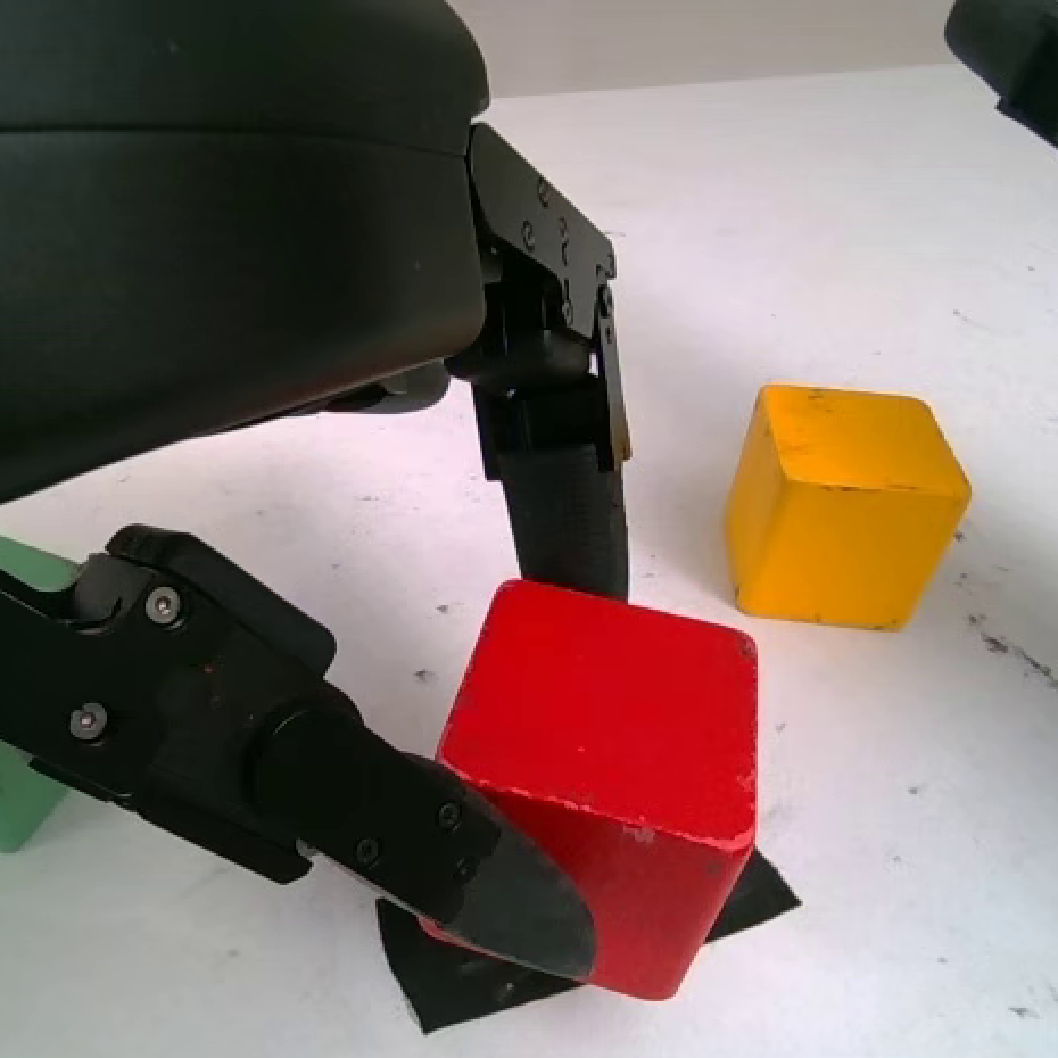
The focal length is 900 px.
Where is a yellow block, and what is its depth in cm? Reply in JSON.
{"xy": [849, 494], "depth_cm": 21.4}
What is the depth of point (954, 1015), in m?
0.164
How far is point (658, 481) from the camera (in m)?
0.287
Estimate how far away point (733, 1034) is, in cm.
16.1
